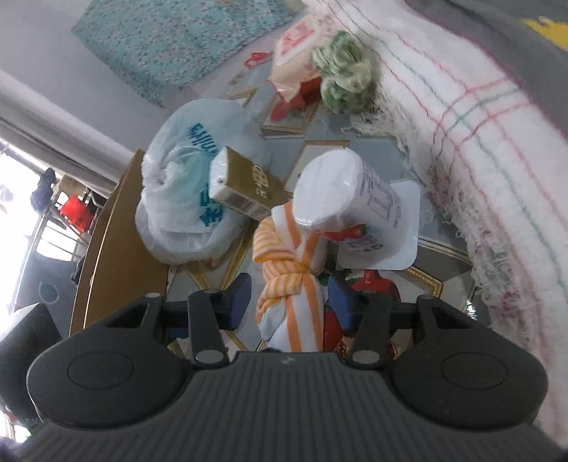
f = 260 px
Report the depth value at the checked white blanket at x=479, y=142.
Close to 0.108 metres.

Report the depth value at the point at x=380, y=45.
Close to 0.189 metres.

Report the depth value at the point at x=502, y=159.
Close to 0.096 metres.

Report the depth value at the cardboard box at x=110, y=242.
Close to 0.333 metres.

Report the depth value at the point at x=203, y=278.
Close to 0.317 metres.

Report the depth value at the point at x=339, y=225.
Close to 0.138 metres.

